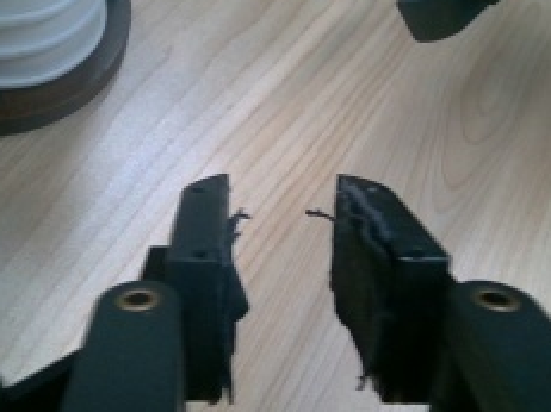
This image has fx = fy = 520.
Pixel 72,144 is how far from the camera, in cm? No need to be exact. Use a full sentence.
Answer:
Measured from the camera, pixel 72,144 is 18 cm away.
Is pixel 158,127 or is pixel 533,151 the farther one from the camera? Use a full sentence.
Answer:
Of pixel 158,127 and pixel 533,151, the one farther from the camera is pixel 533,151.
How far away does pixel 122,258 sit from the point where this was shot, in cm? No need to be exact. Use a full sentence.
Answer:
Looking through the camera, pixel 122,258 is about 17 cm away.
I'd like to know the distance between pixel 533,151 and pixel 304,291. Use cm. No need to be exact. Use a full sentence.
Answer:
Measured in 3D, the distance from pixel 533,151 to pixel 304,291 is 15 cm.
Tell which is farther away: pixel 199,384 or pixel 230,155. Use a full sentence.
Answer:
Of pixel 199,384 and pixel 230,155, the one with the larger depth is pixel 230,155.
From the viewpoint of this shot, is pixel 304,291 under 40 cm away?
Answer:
yes
